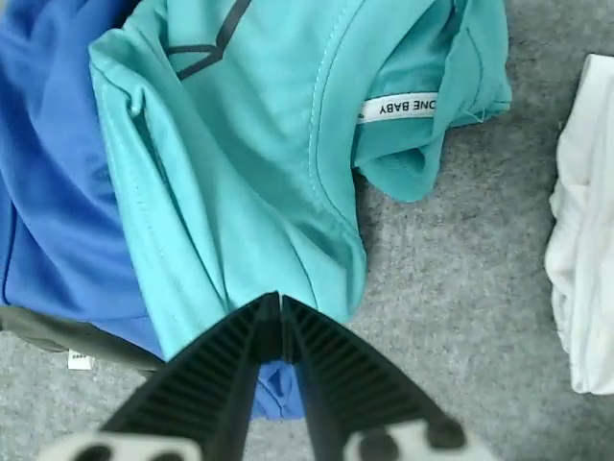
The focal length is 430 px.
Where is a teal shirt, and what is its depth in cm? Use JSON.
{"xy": [231, 100], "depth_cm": 14.8}
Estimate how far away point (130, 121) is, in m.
0.117
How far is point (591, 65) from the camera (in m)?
0.186
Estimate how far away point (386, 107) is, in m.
0.183
